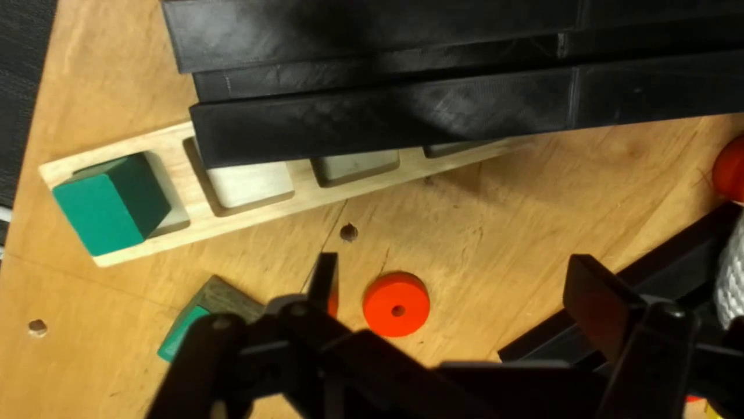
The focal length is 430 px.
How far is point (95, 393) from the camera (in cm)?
25.1
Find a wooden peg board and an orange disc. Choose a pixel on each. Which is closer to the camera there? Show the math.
Wooden peg board: pixel (200, 190), depth ≈ 19.3 cm
Orange disc: pixel (396, 297), depth ≈ 22.8 cm
Comparison: 19.3 < 22.8
Answer: wooden peg board
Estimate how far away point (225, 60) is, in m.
0.159
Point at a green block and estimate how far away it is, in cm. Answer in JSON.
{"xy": [112, 201], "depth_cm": 17.0}
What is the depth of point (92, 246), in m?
0.176
